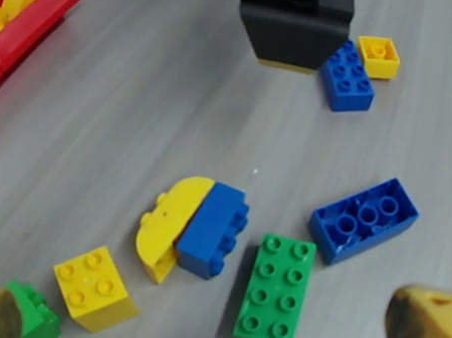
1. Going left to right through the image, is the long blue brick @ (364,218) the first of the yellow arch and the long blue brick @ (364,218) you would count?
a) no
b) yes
a) no
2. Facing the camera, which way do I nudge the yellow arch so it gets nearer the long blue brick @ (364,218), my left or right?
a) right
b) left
b) left
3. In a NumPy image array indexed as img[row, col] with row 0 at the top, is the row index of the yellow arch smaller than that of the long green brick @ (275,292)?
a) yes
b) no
a) yes
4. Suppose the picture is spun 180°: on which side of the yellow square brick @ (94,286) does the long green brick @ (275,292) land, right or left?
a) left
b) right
a) left
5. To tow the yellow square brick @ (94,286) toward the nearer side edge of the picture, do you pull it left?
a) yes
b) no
a) yes
